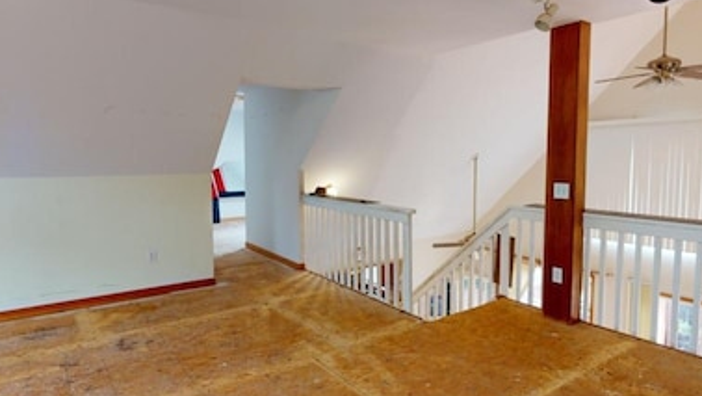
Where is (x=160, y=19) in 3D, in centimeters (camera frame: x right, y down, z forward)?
(-129, -122, 294)

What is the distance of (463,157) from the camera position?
663cm

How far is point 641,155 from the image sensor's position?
658 centimetres

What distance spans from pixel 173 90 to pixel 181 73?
18 cm

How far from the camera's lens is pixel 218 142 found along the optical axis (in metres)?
4.13

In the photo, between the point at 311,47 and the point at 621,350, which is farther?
the point at 311,47

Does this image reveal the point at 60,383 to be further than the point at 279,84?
No

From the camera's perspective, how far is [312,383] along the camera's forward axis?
247 cm

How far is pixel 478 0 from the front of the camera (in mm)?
2804

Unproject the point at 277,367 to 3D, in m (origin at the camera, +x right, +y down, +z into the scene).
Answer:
(-0.45, 1.02, 2.68)

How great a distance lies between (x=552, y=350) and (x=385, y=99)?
293 cm

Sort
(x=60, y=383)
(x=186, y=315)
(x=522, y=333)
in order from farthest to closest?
1. (x=186, y=315)
2. (x=522, y=333)
3. (x=60, y=383)

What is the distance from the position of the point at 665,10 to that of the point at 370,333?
15.0ft

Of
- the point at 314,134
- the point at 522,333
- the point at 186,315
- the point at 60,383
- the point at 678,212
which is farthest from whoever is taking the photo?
the point at 678,212

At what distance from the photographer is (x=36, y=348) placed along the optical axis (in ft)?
10.0

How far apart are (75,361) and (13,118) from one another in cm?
179

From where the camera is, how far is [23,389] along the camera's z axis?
2.50m

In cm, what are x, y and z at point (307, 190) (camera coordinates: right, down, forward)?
(-51, -10, 509)

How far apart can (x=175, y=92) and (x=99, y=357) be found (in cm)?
201

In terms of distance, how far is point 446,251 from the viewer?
8088mm

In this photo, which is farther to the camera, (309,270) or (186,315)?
(309,270)

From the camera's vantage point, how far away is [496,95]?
5.74 m

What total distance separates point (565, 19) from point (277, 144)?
3365 mm
